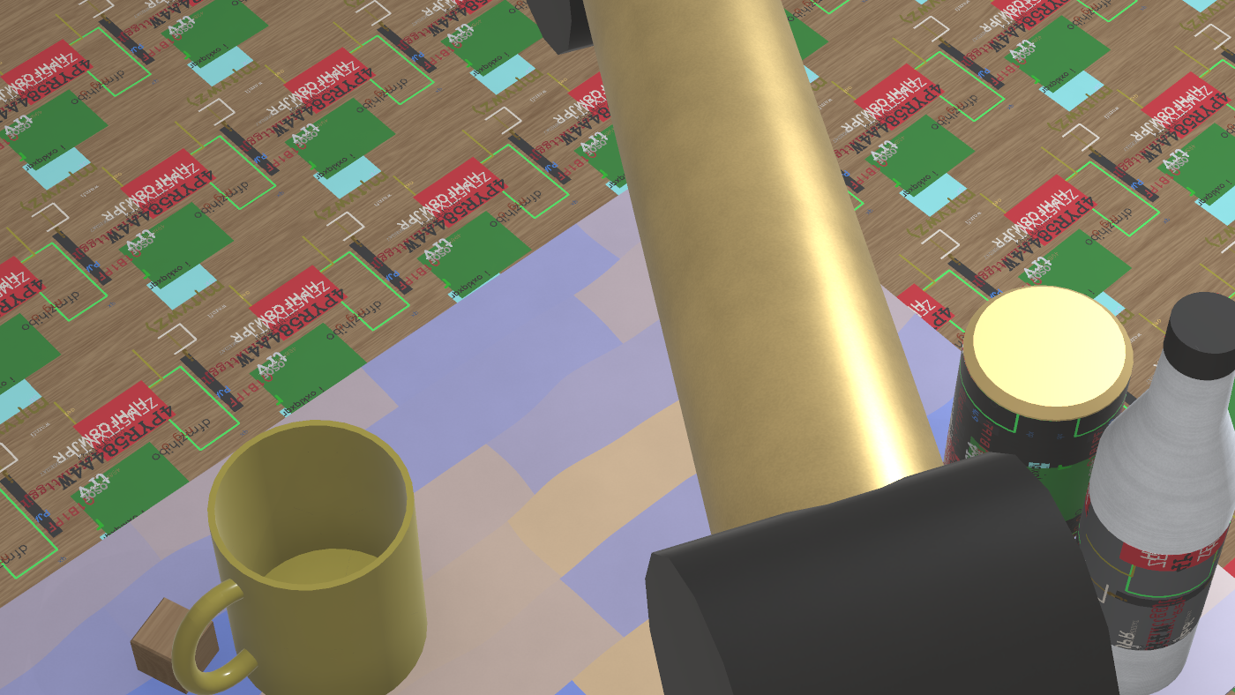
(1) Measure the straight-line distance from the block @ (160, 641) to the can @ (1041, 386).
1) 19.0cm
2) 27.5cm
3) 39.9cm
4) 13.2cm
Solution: 3) 39.9cm
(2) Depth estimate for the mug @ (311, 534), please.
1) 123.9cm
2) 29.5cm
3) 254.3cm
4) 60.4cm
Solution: 1) 123.9cm
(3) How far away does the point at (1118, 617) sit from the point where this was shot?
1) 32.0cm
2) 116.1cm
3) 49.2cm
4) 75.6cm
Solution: 2) 116.1cm
